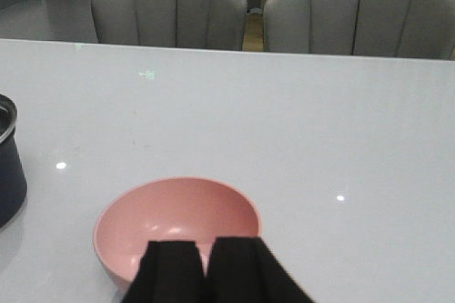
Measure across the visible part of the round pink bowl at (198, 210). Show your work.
True span ≈ 13.6 cm
Edges: (94, 248), (252, 204)
Apparent span = √((252 − 94)² + (248 − 204)²) = 164 px
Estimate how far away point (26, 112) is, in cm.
70.1
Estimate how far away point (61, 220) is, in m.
0.466
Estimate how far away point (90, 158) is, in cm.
56.8
